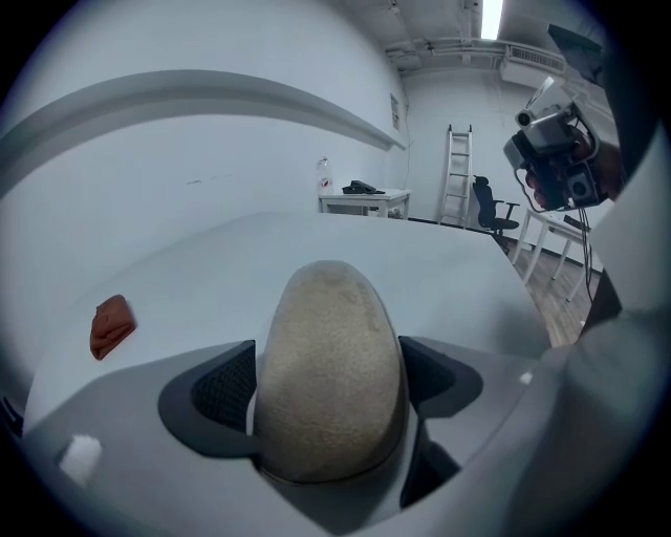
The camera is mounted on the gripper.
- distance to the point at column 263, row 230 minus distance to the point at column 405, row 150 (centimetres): -183
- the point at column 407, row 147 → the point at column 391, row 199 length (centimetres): 233
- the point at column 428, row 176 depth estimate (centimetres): 233
